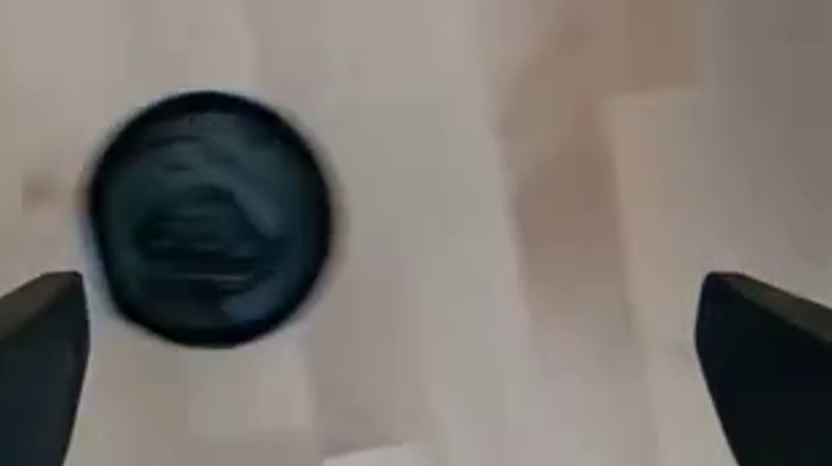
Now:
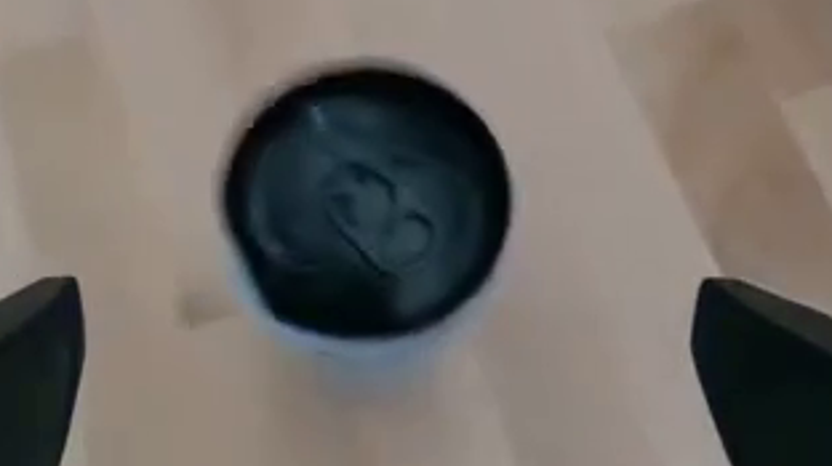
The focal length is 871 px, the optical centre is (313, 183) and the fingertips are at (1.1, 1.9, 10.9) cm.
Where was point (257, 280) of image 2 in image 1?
[110, 284]
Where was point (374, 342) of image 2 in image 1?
[214, 346]
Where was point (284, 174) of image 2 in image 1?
[145, 192]
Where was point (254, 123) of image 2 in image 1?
[127, 140]
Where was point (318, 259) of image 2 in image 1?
[170, 269]
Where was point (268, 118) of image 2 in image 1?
[140, 138]
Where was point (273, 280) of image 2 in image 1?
[127, 288]
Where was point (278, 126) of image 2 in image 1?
[142, 145]
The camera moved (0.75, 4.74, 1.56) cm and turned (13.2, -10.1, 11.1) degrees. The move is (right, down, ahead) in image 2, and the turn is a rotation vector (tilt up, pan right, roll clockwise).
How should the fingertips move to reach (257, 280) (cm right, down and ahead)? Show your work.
Same point in image 1: (110, 284)
Lens distortion: small
Corrected for the turn = (110, 284) rotated by (-13.2, 10.1, -11.1) degrees = (303, 516)
Shift in y = 516 − 280 = 236 px
Pixels from centre = 516 − 183 = 333 px
Depth = (focal length × move down − pixels from centre × move ahead) ÷ shift = (871 × 4.74 − 333 × 1.56) ÷ 236 = (4128.54 − 519.48) ÷ 236 = 3609.06 ÷ 236 = 15.3 cm
Right of the camera = (x − centre x) × depth ÷ focal length = (257 − 313) × 15.3 ÷ 871 = -1.0 cm
Down from the camera = (y − centre y) × depth ÷ focal length = (280 − 183) × 15.3 ÷ 871 = 1.7 cm
Offset = (right, down, depth) − fingertips = (-1.0, 1.7, 15.3) − (1.1, 1.9, 10.9) = (-2.1, -0.2, 4.4) cm
If I closed now, would that point be between the fingertips? no
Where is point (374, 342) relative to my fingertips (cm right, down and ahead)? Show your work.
Same point in image 1: (214, 346)
Lens distortion: small
Corrected for the turn = (214, 346) rotated by (-13.2, 10.1, -11.1) degrees = (422, 568)
Shift in y = 568 − 342 = 226 px
Pixels from centre = 568 − 183 = 385 px
Depth = (focal length × move down − pixels from centre × move ahead) ÷ shift = (871 × 4.74 − 385 × 1.56) ÷ 226 = (4128.54 − 600.6) ÷ 226 = 3527.94 ÷ 226 = 15.6 cm
Right of the camera = (x − centre x) × depth ÷ focal length = (374 − 313) × 15.6 ÷ 871 = 1.1 cm
Down from the camera = (y − centre y) × depth ÷ focal length = (342 − 183) × 15.6 ÷ 871 = 2.8 cm
Offset = (right, down, depth) − fingertips = (1.1, 2.8, 15.6) − (1.1, 1.9, 10.9) = (0.0, 0.9, 4.7) cm
If I closed now, would that point be between the fingertips? no
